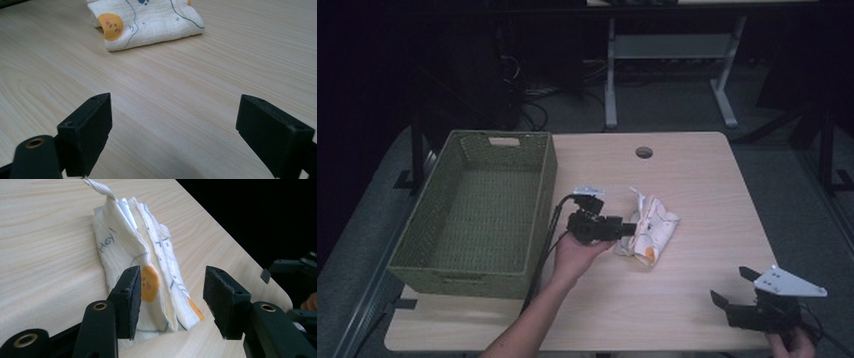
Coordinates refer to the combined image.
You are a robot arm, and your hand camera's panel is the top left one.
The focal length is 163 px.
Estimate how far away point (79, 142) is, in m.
0.065
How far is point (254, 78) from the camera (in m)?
0.193
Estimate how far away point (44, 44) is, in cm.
22.2
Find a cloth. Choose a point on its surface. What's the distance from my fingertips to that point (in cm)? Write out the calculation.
Where the fingertips would meet: pixel (171, 102), depth: about 11.2 cm
Cloth: pixel (145, 20), depth: about 22.0 cm
Forward = object depth - fingertip depth = 22.0 - 11.2 = 10.8 cm
Right of the fingertips: about -2.5 cm
Down from the fingertips: about -10.3 cm
Distance = sqrt(forward^2 + right^2 + down^2) = sqrt(10.8^2 + (-2.5)^2 + (-10.3)^2) = 15.1 cm
